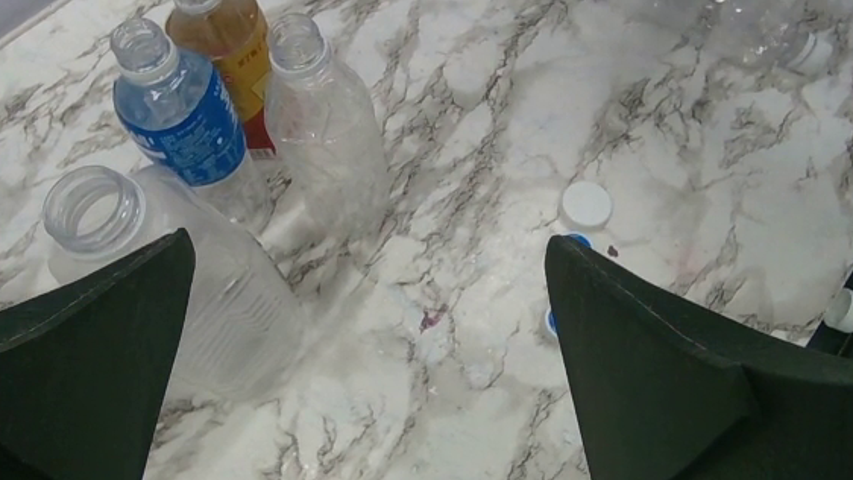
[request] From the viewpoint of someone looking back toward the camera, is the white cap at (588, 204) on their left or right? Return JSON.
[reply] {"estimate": "left"}
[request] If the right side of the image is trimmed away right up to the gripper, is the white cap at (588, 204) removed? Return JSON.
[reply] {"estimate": "yes"}
